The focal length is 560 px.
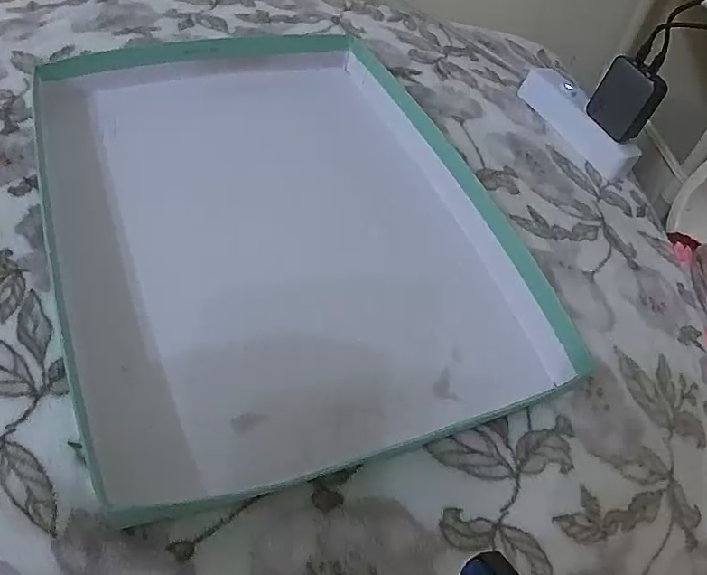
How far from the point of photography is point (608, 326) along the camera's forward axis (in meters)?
0.32

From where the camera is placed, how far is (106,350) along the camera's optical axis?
8.67 inches

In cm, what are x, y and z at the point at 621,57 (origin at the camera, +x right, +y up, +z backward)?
(22.2, 18.9, -38.3)

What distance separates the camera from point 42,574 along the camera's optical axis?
0.16 metres

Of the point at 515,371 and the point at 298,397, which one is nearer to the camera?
the point at 298,397

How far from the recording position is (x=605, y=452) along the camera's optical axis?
264 millimetres

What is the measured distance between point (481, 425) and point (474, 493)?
34 mm

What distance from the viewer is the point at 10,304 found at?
0.22m

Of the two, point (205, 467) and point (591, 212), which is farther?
point (591, 212)

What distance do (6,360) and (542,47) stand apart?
0.61 meters

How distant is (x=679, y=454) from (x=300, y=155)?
28.8 centimetres

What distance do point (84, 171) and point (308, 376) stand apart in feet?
0.57

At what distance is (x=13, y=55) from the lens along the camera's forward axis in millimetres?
349

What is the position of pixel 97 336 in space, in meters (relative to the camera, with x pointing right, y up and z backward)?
(-0.110, -0.020, -0.223)

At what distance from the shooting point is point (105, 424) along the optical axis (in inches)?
7.88

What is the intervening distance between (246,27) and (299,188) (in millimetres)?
208

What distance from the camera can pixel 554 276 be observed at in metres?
0.33

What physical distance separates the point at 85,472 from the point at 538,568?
20.0 cm

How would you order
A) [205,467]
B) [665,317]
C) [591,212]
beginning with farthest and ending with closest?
[591,212] → [665,317] → [205,467]

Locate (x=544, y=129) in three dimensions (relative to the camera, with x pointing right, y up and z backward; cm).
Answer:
(16.7, 13.7, -44.6)

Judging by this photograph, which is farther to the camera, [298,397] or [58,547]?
[298,397]

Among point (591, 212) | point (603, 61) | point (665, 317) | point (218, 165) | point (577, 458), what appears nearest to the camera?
point (577, 458)

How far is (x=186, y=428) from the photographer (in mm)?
209
